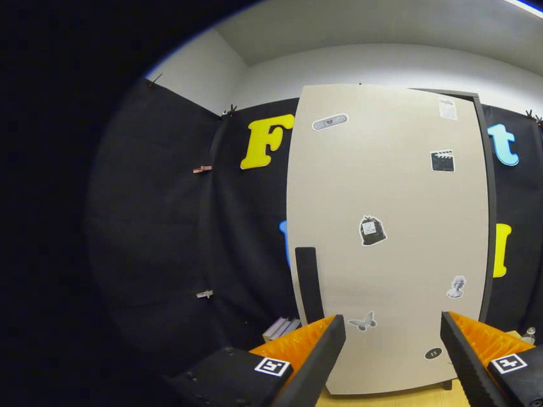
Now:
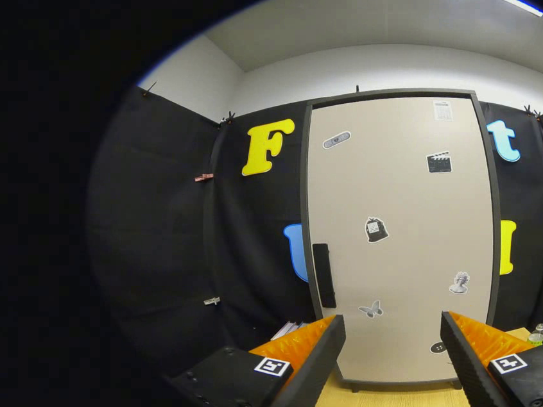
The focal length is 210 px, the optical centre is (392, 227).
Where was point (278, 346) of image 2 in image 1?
on the gripper
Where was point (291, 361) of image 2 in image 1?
on the gripper
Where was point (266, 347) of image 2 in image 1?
on the gripper
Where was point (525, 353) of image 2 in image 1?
on the gripper
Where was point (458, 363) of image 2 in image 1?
on the gripper
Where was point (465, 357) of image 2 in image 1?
on the gripper
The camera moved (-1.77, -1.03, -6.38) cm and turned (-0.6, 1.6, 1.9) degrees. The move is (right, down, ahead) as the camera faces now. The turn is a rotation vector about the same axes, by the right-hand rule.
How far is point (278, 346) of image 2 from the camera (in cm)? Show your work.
Match in image 1: it moves with the camera, so can't triangulate
Estimated depth ≈ 8.4 cm
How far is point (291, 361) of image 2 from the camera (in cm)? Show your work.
Match in image 1: it moves with the camera, so can't triangulate
Estimated depth ≈ 7.4 cm
